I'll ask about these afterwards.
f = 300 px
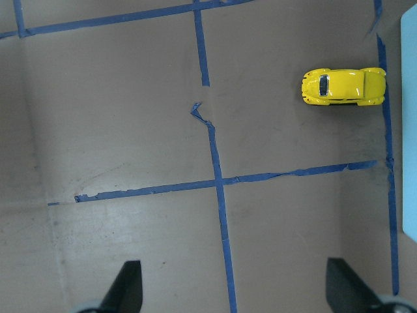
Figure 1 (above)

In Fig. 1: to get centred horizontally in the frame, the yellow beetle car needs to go left.
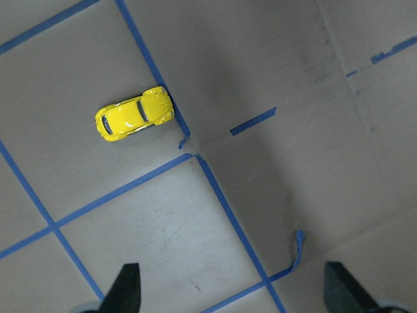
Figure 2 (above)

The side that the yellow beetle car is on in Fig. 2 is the left.
